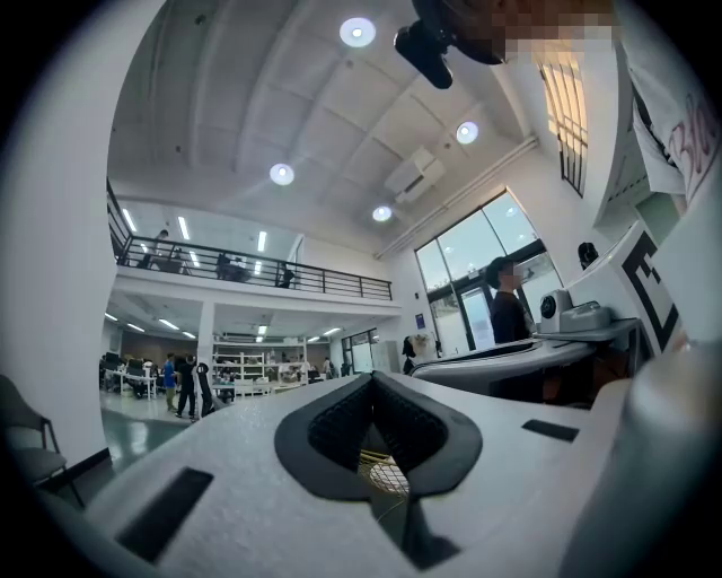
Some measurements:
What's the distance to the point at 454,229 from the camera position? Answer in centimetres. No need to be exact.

466 centimetres.

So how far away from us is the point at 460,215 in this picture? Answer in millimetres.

4416 millimetres.

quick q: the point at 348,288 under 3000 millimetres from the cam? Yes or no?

No.

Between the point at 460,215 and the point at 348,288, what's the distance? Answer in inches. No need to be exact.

157 inches.

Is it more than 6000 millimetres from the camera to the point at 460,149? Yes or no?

No.

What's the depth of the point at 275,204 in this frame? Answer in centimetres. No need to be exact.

408 centimetres.

